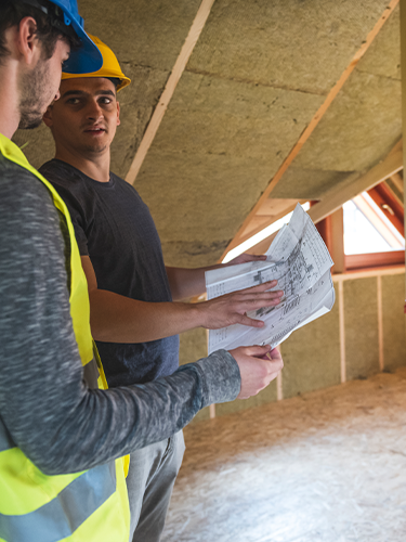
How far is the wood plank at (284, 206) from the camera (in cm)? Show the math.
Endpoints: (255, 214), (308, 199)
Actual size ≈ 39.6 cm
Size in the image = √((308 − 255)² + (214 − 199)²) = 55 px
Focal length ≈ 480 px
Depth = focal length × actual size / size in the image = 480 × 39.6 / 55 = 345.6 cm
